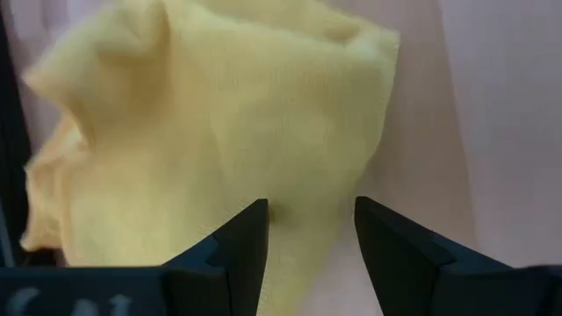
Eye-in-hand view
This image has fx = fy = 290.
Say the depth of point 315,242. Reply in plain English.
Approximately 12.0 centimetres.
How far is point 363,302 from where the picture was taken? Reply in plain English.
That's 12.4 centimetres.
How far is point 345,234 from point 267,278? Reply in plain English.
Estimated: 3.9 centimetres.
Point 237,36 or point 345,234: which one is farther away from the camera? Reply in plain English.
That's point 345,234.
